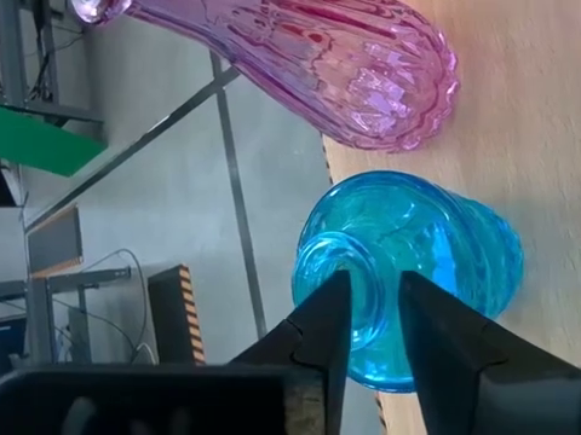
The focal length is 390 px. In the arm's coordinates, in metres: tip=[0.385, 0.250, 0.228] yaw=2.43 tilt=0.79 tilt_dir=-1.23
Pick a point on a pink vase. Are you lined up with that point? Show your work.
Pink vase: at (349, 58)
Going straight down, the gripper lands at: (381, 289)
Error right in the picture ≈ -0.031 m
Error up in the picture ≈ 0.082 m
Picture right, in the arm's axes = (cos(yaw), sin(yaw)) = (cos(2.43), sin(2.43)) = (-0.757, 0.653)
Picture up, in the arm's axes = (-sin(yaw), cos(yaw)) = (-0.653, -0.757)
Move = error right × picture right + error up × picture up = -0.031 × (-0.757, 0.653) + 0.082 × (-0.653, -0.757) = (-0.030, -0.082) m
Target = tip + move = (0.385, 0.250) + (-0.030, -0.082) = (0.355, 0.168) m
Distance to move = √((-0.030)² + (-0.082)²) = 0.087 m
Lined up (within 0.02 m)? 0.087 ≥ 0.02, so no
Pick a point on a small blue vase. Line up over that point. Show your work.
Small blue vase: at (389, 225)
Going straight down, the gripper lands at: (381, 289)
Error right in the picture ≈ -0.004 m
Error up in the picture ≈ 0.018 m
Picture right, in the arm's axes = (cos(yaw), sin(yaw)) = (cos(2.43), sin(2.43)) = (-0.757, 0.653)
Picture up, in the arm's axes = (-sin(yaw), cos(yaw)) = (-0.653, -0.757)
Move = error right × picture right + error up × picture up = -0.004 × (-0.757, 0.653) + 0.018 × (-0.653, -0.757) = (-0.009, -0.016) m
Target = tip + move = (0.385, 0.250) + (-0.009, -0.016) = (0.376, 0.234) m
Distance to move = √((-0.009)² + (-0.016)²) = 0.018 m
Already lined up (within 0.02 m)? 0.018 < 0.02, so yes
